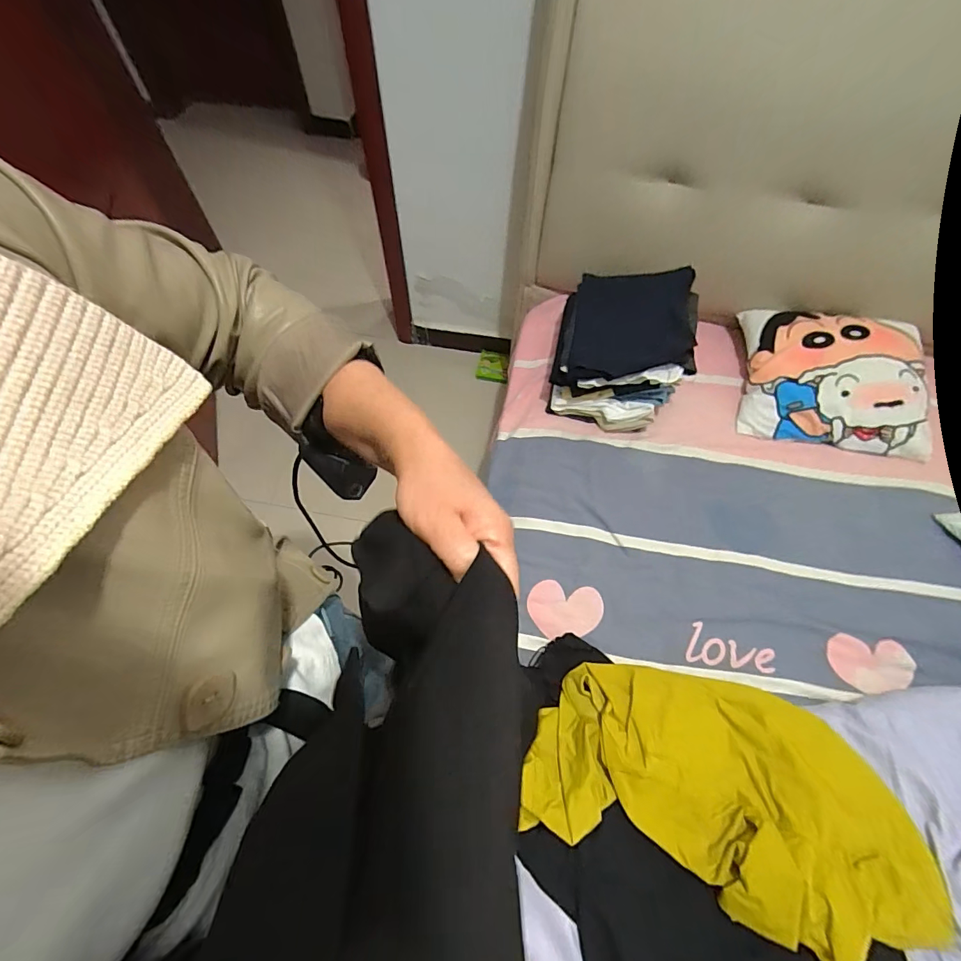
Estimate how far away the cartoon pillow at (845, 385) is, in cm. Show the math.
Edge pixels: (745, 375), (928, 396)
Real size ≈ 44.3 cm
Size in the image = √((928 − 745)² + (396 − 375)²) = 184 px
Focal length ≈ 450 px
Depth = focal length × real size / size in the image = 450 × 44.3 / 184 = 108.3 cm
